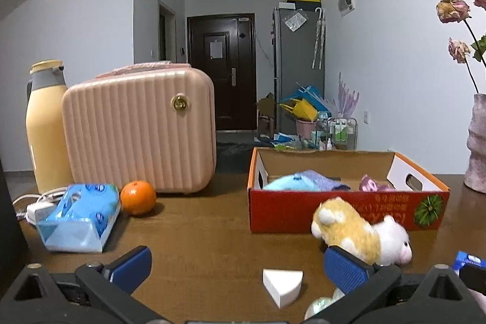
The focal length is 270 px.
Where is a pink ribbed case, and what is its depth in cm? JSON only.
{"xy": [138, 131], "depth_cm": 45.7}
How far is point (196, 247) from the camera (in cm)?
36.0
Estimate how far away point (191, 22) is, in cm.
409.8
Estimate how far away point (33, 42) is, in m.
2.191
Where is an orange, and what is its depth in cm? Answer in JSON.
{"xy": [137, 197], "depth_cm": 42.7}
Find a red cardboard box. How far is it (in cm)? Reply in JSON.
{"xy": [294, 211], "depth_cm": 36.6}
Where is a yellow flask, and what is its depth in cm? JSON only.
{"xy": [45, 127], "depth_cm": 46.7}
